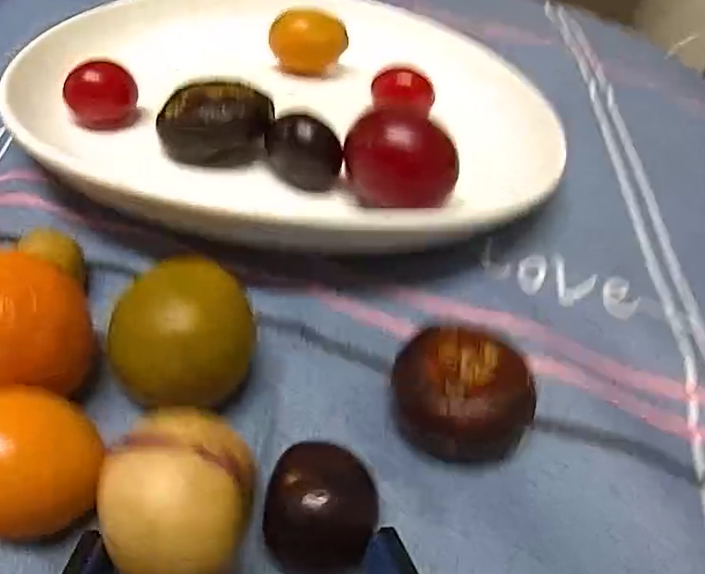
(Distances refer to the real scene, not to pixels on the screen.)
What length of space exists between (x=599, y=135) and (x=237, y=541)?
30.3 cm

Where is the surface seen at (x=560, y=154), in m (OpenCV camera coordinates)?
(0.089, -0.058, 0.227)

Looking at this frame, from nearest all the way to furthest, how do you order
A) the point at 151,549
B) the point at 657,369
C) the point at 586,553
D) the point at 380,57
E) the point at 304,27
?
the point at 151,549
the point at 586,553
the point at 657,369
the point at 304,27
the point at 380,57

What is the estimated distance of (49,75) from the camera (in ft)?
0.774

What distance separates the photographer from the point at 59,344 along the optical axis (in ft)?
0.395

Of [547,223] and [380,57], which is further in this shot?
[380,57]

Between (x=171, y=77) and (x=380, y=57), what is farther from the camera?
(x=380, y=57)

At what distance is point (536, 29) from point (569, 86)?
0.118 metres

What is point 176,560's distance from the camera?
89mm

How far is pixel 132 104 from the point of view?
0.225 meters

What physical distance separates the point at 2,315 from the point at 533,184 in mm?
183

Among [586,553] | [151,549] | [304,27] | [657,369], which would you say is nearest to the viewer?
[151,549]

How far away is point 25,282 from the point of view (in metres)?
0.119

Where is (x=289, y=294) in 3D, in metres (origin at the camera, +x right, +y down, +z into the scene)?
(-0.020, 0.002, 0.180)

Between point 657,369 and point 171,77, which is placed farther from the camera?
point 171,77

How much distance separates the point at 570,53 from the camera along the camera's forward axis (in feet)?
1.318

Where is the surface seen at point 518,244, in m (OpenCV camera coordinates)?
(0.066, -0.018, 0.220)

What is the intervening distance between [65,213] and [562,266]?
0.623 feet

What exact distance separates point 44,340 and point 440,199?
13.7 centimetres

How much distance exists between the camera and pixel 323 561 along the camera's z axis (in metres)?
0.109

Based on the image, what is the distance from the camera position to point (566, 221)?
23.8 centimetres

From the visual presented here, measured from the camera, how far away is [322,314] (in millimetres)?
176
